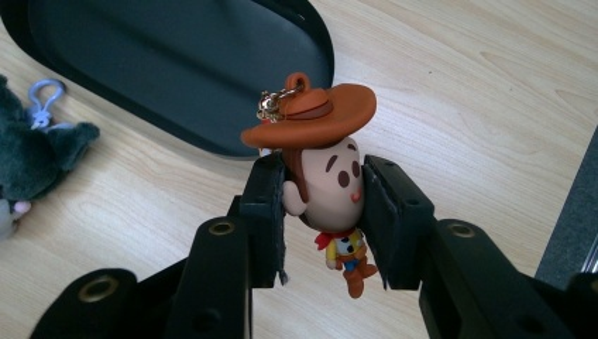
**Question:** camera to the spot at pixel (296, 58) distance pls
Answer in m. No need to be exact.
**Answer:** It's 0.28 metres away.

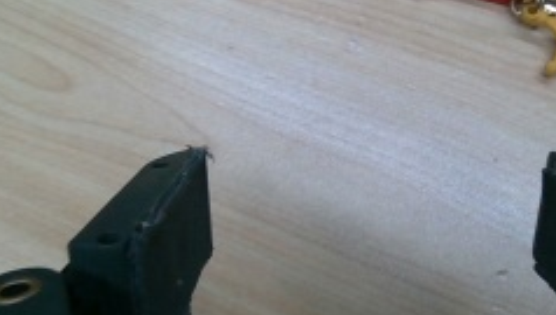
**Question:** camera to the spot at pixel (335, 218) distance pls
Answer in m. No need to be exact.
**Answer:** It's 0.13 metres away.

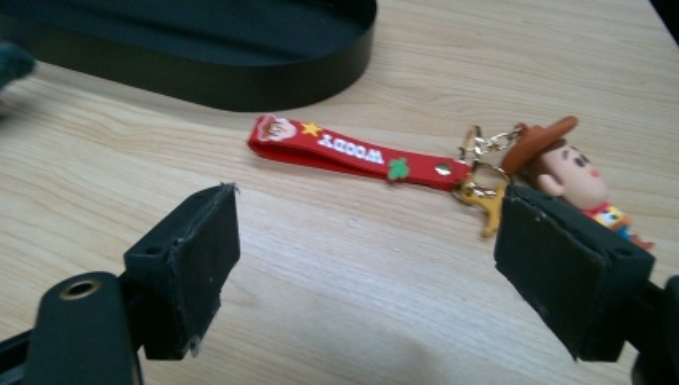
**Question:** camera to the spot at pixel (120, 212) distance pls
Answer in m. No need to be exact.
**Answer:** It's 0.15 metres away.

